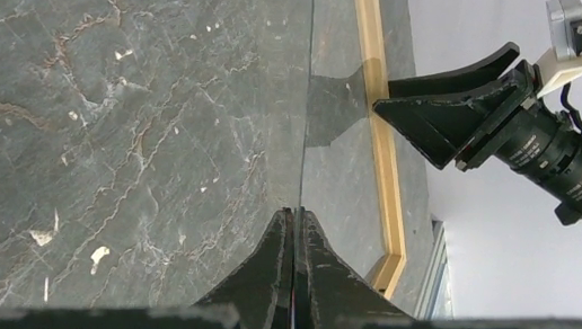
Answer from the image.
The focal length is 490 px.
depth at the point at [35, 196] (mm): 158
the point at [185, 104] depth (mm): 223
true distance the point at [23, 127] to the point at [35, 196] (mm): 22
